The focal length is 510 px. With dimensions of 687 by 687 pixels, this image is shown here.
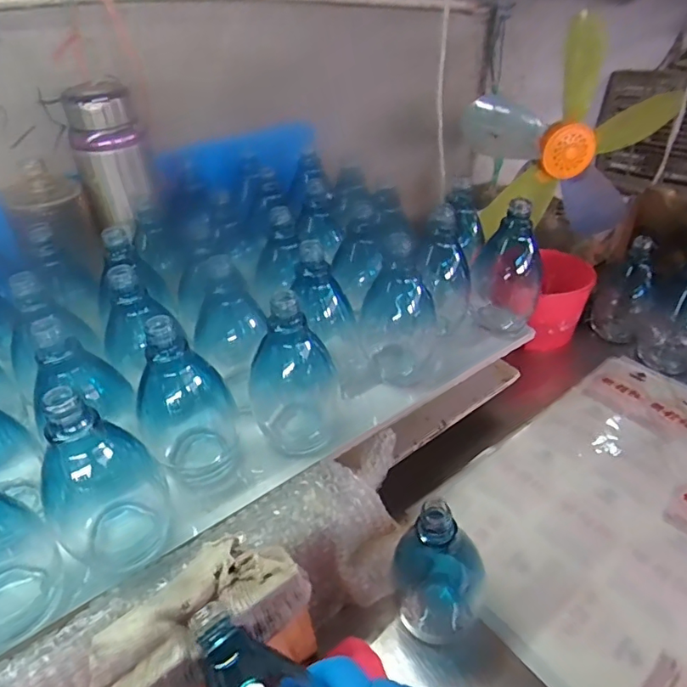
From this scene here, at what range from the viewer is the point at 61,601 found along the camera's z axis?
0.344 meters

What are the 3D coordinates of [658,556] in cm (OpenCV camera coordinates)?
(28.4, 19.2, 46.0)

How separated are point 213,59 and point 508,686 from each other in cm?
73.6

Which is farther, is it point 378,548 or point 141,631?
point 378,548

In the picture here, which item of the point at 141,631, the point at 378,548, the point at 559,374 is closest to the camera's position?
the point at 141,631

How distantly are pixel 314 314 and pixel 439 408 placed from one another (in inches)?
7.42

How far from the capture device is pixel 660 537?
0.475 metres

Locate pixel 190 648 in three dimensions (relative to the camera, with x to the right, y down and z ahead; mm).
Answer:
(-91, 181, 302)

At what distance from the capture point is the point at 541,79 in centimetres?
96.2

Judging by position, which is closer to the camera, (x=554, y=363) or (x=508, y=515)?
(x=508, y=515)

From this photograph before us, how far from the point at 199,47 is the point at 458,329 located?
0.472m

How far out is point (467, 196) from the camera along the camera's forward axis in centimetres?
54.8

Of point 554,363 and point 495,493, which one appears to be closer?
point 495,493

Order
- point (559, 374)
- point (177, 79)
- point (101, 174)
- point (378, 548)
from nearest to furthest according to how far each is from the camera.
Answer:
point (378, 548), point (101, 174), point (177, 79), point (559, 374)

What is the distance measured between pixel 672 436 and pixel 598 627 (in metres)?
0.261

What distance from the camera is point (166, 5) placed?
58.8 cm

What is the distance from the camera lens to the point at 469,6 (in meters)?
0.827

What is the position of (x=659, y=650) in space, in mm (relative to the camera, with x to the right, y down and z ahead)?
(250, 244, 404)

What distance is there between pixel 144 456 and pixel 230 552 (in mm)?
95

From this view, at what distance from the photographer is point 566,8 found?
866 mm

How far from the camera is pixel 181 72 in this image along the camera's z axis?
634 mm

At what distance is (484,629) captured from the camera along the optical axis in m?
0.422

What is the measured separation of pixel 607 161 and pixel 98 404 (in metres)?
1.312
